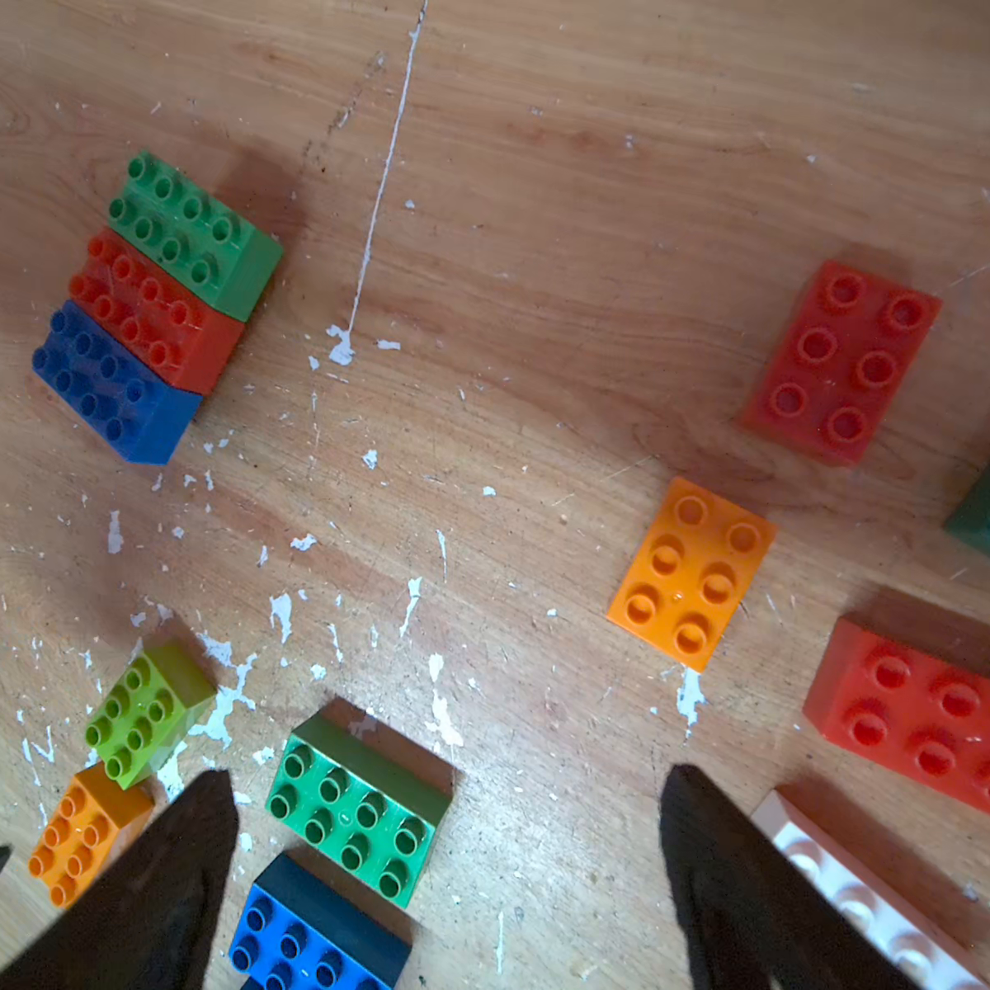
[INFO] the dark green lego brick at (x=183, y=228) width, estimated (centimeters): 3.1
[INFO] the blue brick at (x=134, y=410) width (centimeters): 3.0
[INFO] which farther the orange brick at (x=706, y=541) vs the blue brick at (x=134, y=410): blue brick
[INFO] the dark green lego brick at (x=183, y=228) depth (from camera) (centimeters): 20.9
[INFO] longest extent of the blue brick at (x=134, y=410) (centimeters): 6.7
